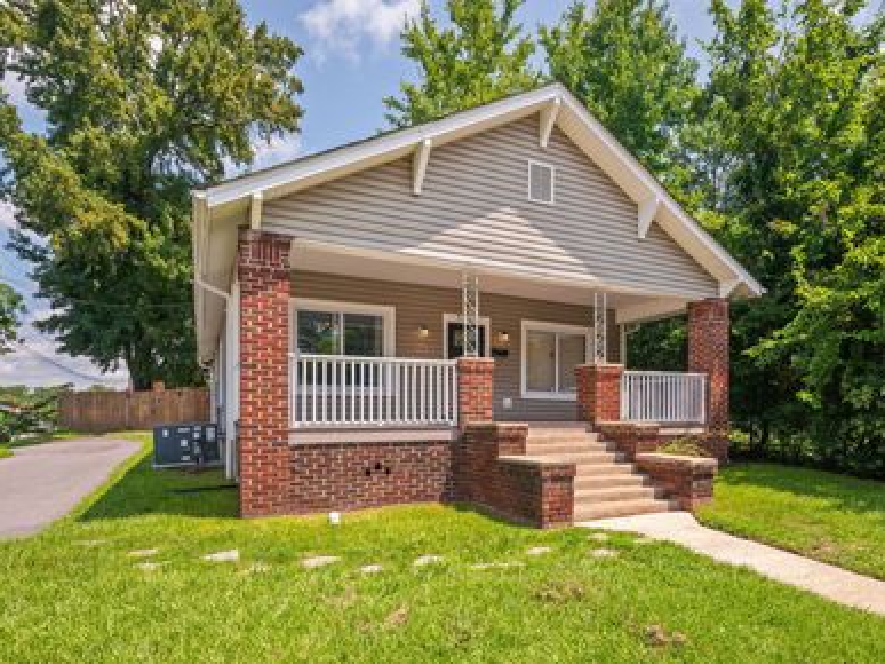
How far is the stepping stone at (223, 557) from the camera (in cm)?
516.4
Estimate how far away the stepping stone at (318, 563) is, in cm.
505.5
